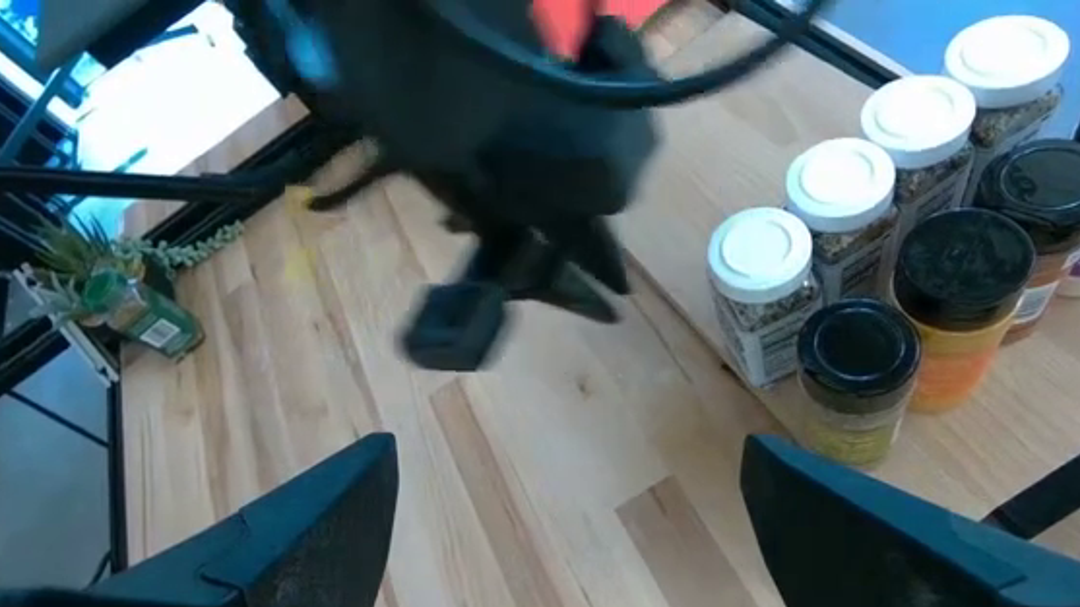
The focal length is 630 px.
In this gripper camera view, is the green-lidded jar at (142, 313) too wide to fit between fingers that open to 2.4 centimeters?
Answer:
yes
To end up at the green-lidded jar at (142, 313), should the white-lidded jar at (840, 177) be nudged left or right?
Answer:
left
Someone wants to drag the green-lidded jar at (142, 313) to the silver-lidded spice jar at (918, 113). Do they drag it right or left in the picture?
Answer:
right
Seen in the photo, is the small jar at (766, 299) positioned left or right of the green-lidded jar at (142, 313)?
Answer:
right
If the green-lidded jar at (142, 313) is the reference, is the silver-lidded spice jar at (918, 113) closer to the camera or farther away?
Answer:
closer
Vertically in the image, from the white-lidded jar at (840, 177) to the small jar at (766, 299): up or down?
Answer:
down
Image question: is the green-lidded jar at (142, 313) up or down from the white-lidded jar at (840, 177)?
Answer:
down
